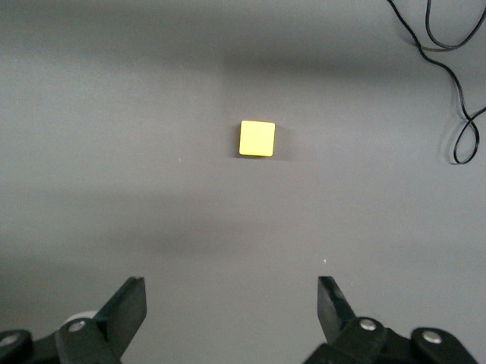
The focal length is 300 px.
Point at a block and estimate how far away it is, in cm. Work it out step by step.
Pixel: (257, 136)
Opposite edges: (255, 155), (258, 121)
Span in pixels = √((258 − 255)² + (155 − 121)²) = 34 px
Actual span ≈ 5.1 cm
Distance from the camera = focal length × actual span / span in pixels = 300 × 5.1 / 34 = 45.0 cm
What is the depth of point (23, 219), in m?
0.522
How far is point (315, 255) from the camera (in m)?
0.522
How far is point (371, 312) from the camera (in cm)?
53.9
